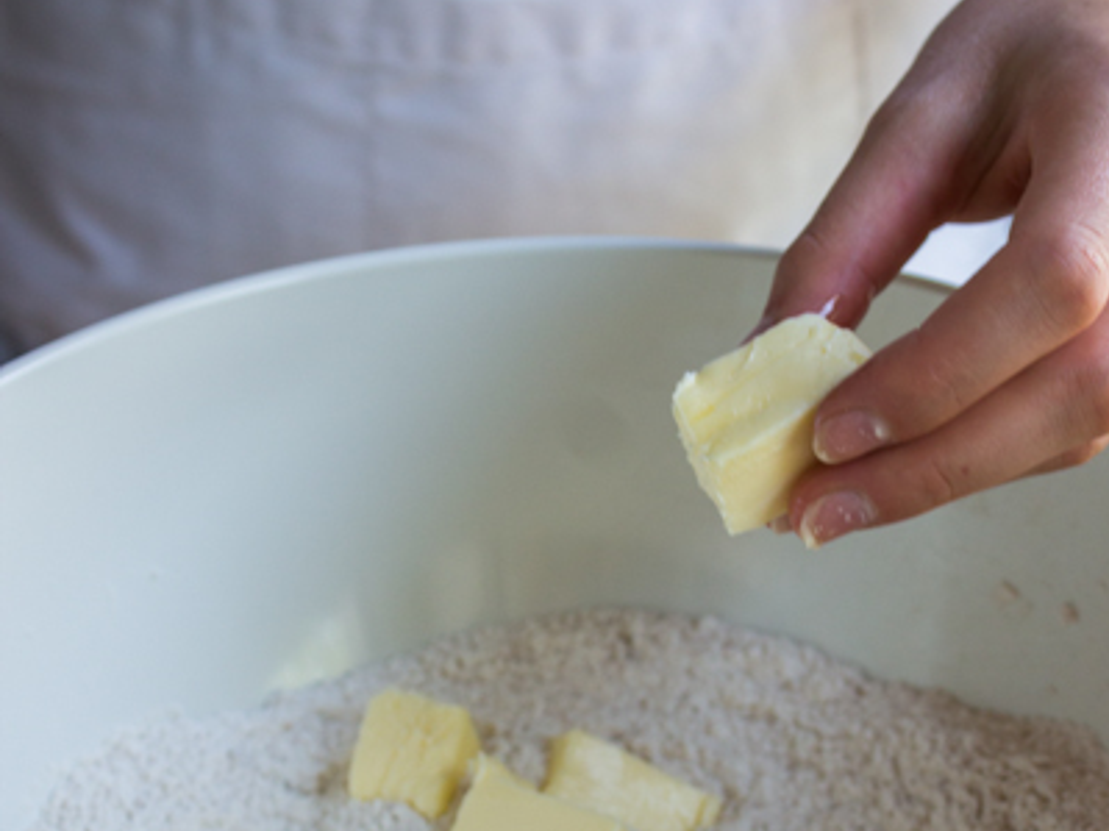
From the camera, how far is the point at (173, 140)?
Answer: Roughly 677 mm from the viewpoint.
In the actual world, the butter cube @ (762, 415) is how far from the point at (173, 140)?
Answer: About 252 mm, straight-line.
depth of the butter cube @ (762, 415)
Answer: Around 489 mm.
